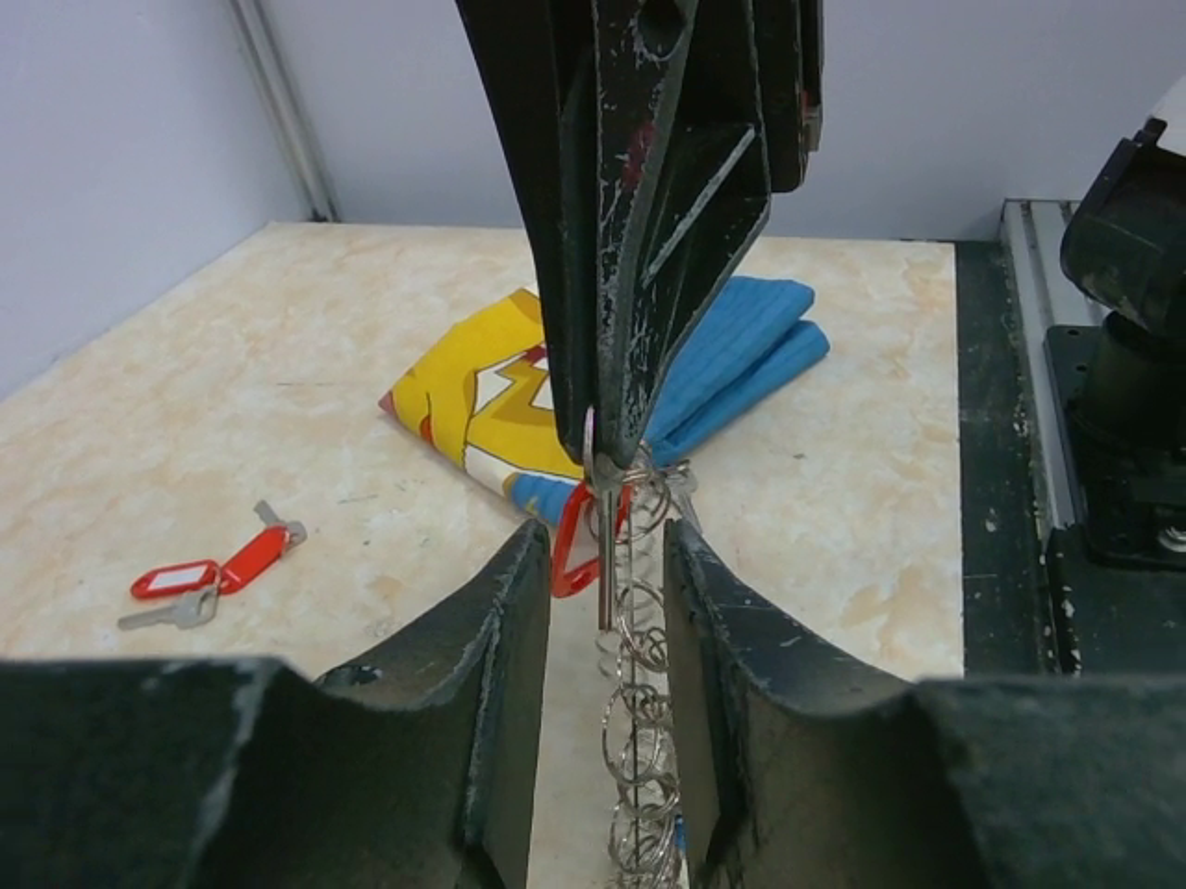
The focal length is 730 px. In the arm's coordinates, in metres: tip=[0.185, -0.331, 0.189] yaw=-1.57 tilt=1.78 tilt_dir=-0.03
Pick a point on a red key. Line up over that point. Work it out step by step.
Red key: pixel (191, 575)
Going straight down, the gripper lands at: (683, 885)
Gap right in the picture ≈ -0.254 m
Gap up in the picture ≈ 0.160 m
Picture right, in the arm's axes = (cos(yaw), sin(yaw)) = (cos(-1.57), sin(-1.57)) = (0.001, -1.000)
Picture up, in the arm's axes = (-sin(yaw), cos(yaw)) = (1.000, 0.001)
Move = gap right × picture right + gap up × picture up = -0.254 × (0.001, -1.000) + 0.160 × (1.000, 0.001) = (0.160, 0.254) m
New position = tip + move = (0.185, -0.331) + (0.160, 0.254) = (0.345, -0.077) m
Distance to move = √(0.160² + 0.254²) = 0.300 m
Already lined up (within 0.02 m)? 0.300 ≥ 0.02, so no
